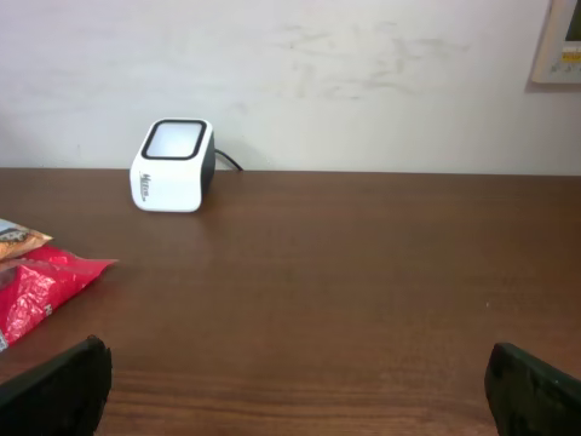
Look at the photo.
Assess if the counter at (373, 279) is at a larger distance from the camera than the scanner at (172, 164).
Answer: No
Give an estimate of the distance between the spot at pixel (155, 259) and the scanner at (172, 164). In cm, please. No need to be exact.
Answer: 13
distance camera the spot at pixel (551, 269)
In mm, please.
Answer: 406
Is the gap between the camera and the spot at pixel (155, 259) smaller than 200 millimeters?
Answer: No
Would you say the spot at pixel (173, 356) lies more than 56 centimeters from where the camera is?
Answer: No
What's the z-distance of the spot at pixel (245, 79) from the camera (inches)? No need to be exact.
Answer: 22
